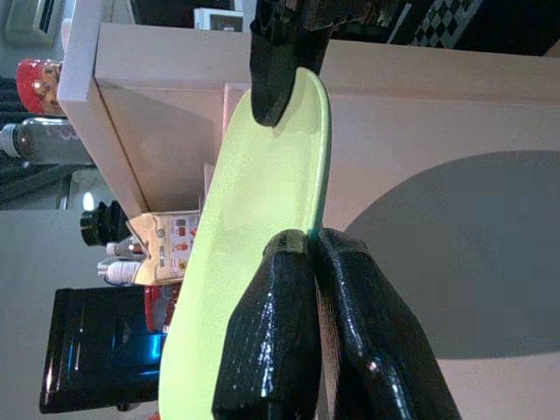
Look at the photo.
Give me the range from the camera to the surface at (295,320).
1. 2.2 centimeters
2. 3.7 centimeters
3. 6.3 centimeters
3
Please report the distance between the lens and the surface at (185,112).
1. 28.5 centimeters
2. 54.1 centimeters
2
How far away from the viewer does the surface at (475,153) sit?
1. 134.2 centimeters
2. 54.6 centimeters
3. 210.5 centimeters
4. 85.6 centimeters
2
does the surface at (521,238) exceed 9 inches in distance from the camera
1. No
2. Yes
2
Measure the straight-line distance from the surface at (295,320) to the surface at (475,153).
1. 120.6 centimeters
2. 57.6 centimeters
2
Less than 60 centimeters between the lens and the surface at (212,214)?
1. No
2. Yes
2
